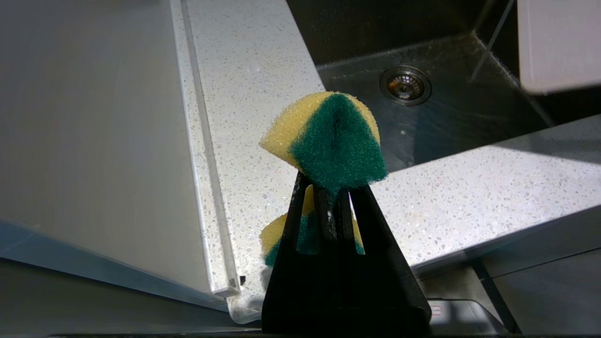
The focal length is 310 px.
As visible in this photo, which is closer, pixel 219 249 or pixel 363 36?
pixel 219 249

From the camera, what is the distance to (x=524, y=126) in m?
0.636

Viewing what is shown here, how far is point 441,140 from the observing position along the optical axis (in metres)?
0.626

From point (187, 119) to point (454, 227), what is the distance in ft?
1.053

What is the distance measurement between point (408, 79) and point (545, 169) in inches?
17.06

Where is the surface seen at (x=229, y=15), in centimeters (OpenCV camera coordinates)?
(-11.4, -25.1, 48.4)

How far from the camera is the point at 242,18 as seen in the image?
48.1 centimetres

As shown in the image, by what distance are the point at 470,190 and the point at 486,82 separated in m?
0.503

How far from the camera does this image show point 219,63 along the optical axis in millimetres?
432

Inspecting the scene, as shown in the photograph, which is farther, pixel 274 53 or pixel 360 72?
pixel 360 72

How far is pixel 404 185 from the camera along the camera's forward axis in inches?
12.84

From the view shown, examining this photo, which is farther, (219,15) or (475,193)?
(219,15)

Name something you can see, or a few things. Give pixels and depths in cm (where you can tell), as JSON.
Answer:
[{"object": "round drain", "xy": [405, 85], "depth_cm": 69.7}, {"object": "yellow-and-green sponge", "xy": [329, 135]}]

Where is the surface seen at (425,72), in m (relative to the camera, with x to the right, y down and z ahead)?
(0.294, -0.237, 0.717)

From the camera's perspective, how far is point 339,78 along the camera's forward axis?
70.7cm

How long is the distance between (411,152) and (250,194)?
398mm

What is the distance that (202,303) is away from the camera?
0.864 feet

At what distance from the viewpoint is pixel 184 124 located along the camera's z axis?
35.8 cm
